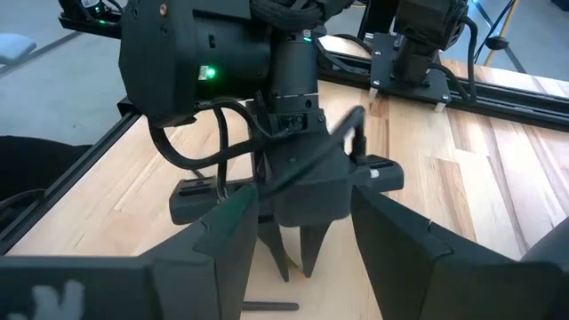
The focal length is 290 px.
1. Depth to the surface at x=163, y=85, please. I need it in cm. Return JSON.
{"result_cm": 14.0}
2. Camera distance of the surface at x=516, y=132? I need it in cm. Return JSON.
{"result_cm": 43.5}
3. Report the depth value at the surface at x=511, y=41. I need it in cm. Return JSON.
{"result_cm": 286.2}
